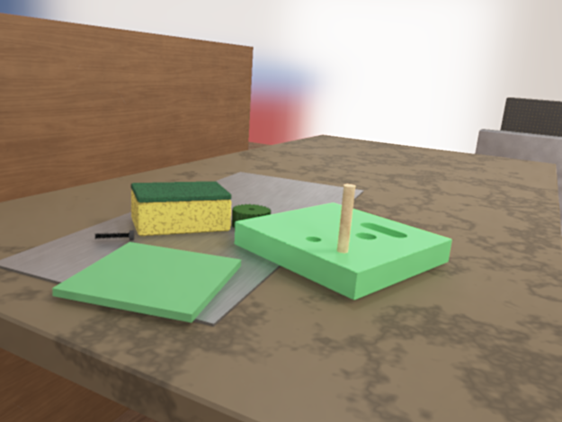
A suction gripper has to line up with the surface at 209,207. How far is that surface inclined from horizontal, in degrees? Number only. 88
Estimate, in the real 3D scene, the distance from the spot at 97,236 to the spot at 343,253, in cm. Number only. 22
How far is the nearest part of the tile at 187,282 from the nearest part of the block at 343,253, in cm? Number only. 3
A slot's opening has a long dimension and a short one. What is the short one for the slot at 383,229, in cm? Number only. 2
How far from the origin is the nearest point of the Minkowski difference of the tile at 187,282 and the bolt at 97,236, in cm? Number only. 2
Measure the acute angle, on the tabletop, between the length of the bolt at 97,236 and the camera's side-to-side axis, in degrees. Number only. 17
